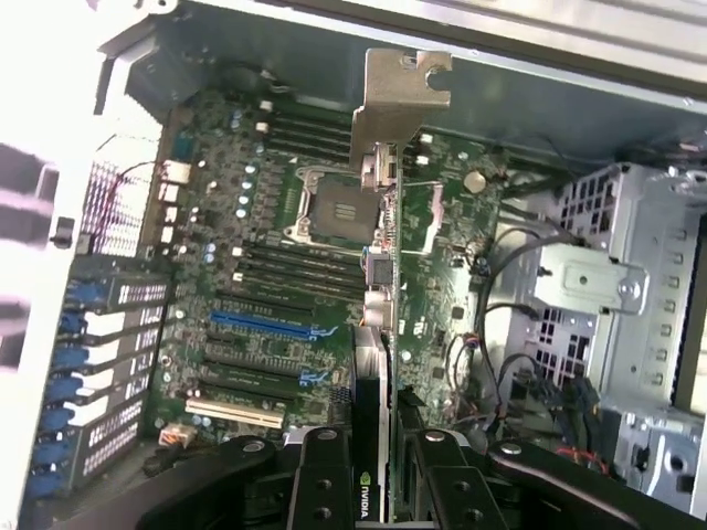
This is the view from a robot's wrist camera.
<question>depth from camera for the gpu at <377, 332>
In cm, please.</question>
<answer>It's about 15.1 centimetres away.</answer>
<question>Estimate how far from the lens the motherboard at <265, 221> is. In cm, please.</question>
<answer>39.5 centimetres, roughly.</answer>
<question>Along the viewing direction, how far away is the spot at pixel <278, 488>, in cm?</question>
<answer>I'd say 9.4 centimetres.</answer>
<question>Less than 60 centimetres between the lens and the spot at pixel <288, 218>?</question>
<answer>yep</answer>
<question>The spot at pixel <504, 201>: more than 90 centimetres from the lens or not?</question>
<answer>nope</answer>
